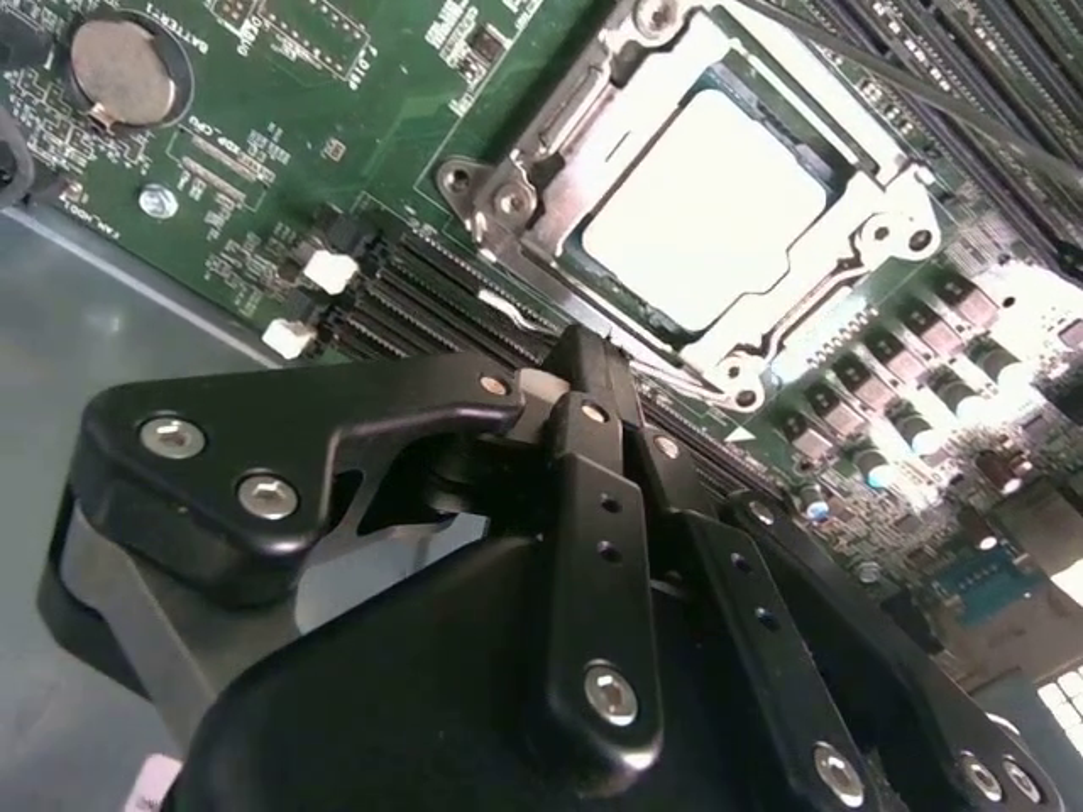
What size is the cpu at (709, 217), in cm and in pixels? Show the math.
Real size ≈ 4.4 cm
Edges: (643, 298), (776, 138)
Apparent size = sqrt((776 - 643)^2 + (298 - 138)^2) = 208 px
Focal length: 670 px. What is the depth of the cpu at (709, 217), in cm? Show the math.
Distance from the camera = focal length * real size / apparent size = 670 * 4.4 / 208 = 14.2 cm
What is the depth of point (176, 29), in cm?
13.7
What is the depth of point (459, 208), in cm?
15.6
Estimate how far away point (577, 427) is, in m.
0.113
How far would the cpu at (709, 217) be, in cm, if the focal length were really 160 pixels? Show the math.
Distance from the camera = focal length * real size / apparent size = 160 * 4.4 / 208 = 3.4 cm
